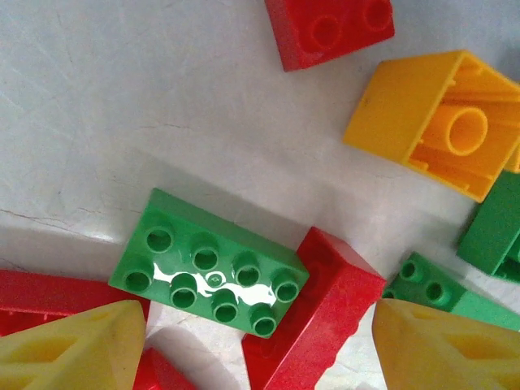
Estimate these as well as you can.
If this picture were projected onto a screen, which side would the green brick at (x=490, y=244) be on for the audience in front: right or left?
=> Right.
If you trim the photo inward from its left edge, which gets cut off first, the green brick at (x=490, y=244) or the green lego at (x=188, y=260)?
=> The green lego.
